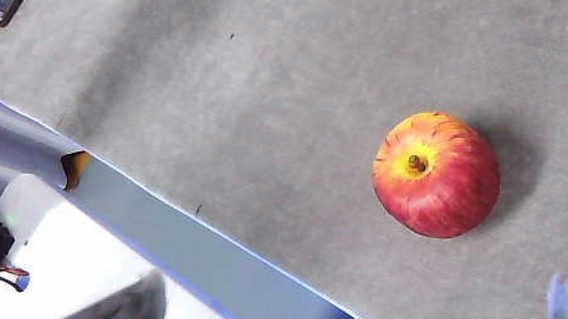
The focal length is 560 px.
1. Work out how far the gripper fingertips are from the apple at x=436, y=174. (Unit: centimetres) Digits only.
17.4
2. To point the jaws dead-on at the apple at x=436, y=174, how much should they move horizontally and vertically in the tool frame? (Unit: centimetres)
right: 4.1, down: 3.3
